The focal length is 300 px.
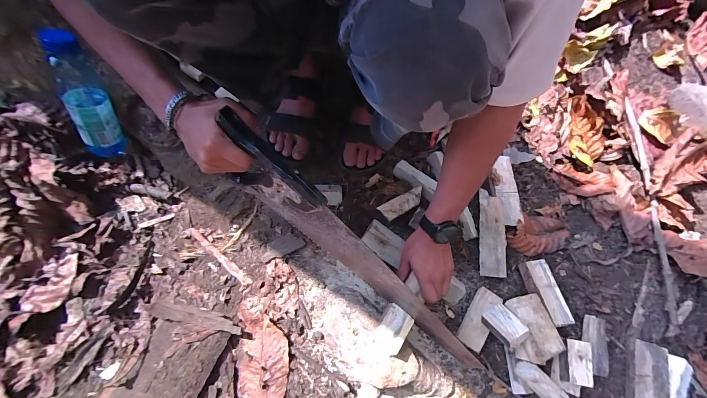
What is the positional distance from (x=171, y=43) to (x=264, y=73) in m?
0.175

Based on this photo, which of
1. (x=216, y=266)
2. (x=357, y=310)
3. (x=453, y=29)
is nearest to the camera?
(x=453, y=29)

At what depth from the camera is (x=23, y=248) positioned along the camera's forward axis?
1.725ft

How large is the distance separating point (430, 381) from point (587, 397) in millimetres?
296

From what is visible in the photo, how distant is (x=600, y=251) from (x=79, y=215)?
3.319 feet

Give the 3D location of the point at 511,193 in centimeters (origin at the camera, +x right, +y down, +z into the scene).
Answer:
(32.3, -1.2, 61.4)

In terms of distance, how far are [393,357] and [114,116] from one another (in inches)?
25.53

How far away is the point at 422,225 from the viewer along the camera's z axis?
0.518 meters

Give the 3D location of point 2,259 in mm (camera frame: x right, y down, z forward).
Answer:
(-619, 107, 530)

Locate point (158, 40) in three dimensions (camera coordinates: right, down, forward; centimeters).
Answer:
(-19.8, -16.1, 30.5)

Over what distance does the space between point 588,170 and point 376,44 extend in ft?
2.190

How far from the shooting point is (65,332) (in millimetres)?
511

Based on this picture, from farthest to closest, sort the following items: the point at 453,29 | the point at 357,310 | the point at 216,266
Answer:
the point at 216,266, the point at 357,310, the point at 453,29

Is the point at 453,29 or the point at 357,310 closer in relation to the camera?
the point at 453,29

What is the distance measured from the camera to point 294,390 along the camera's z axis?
1.645 ft

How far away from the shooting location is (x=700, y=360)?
53.4cm

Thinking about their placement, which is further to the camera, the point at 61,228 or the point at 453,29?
the point at 61,228

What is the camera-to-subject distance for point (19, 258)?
1.705 feet

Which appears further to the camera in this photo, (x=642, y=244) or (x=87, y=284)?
(x=642, y=244)

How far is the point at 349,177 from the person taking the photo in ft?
2.042

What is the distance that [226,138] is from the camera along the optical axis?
369mm

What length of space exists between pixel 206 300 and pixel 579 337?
684 millimetres

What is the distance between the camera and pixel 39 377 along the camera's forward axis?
50.4cm
